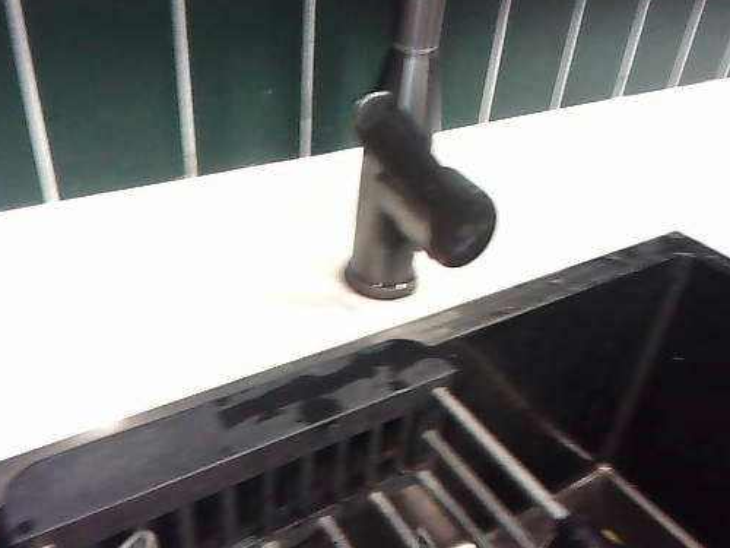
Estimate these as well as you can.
The camera's distance to the faucet seen at (415, 177) comes out to 30 centimeters.
The distance separating the spot at (263, 9) and the faucet seen at (415, 177) is roughly 15 centimeters.
From the lens, the spot at (263, 9) is about 37 centimeters away.
From the spot at (705, 126) to the spot at (62, 325) it is 61 centimeters.
